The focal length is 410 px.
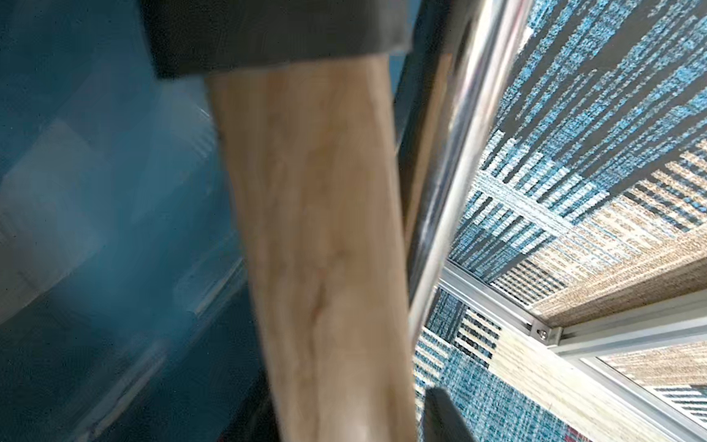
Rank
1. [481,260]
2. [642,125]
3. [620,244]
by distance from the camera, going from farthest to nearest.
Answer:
[481,260] → [620,244] → [642,125]

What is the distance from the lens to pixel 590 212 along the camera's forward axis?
41.2 centimetres

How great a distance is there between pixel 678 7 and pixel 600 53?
53mm

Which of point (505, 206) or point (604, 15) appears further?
point (505, 206)

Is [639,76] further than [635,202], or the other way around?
[635,202]

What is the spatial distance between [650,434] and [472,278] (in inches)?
12.95

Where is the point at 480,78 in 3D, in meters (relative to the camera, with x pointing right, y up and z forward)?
(0.026, 0.027, 0.081)

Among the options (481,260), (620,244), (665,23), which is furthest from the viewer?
(481,260)

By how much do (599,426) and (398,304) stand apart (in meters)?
0.716

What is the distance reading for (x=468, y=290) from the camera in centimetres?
66.2

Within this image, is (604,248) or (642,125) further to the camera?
(604,248)

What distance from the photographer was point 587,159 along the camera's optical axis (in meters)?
0.363

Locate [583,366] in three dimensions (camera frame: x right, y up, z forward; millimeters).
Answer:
(347, -203, 633)

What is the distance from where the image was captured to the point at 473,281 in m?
0.661

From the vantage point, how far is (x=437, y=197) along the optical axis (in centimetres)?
9.4

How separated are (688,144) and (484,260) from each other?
33.1 centimetres

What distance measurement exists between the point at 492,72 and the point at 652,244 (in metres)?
0.419

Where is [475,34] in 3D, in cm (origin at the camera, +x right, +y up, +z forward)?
(2.4, 3.4, 7.6)

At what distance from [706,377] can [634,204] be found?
0.289 meters

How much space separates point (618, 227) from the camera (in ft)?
1.333

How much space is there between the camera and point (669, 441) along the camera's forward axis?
62.6 centimetres

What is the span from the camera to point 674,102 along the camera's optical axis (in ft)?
0.916

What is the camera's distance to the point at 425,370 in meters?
0.630
